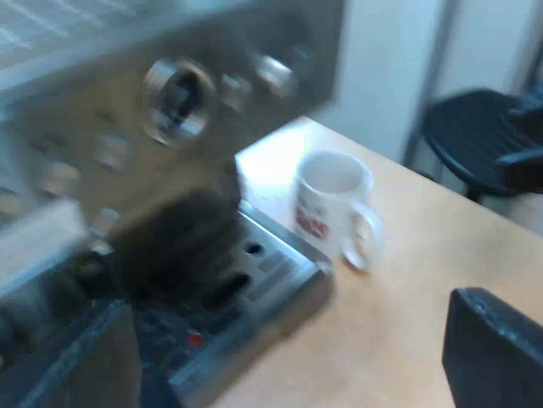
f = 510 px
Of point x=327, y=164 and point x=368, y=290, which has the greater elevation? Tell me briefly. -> Point x=327, y=164 is higher.
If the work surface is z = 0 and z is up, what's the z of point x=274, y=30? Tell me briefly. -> Its height is 300 mm.
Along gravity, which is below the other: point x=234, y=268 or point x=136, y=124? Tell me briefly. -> Point x=234, y=268 is lower.
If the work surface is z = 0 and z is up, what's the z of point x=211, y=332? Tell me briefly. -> It's 54 mm up.
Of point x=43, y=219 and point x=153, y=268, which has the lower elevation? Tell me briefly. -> Point x=153, y=268 is lower.
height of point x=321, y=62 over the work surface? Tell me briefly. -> It's 266 mm up.
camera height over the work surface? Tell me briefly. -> It's 422 mm up.
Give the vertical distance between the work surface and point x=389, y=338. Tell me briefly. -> Its height is 0 mm.
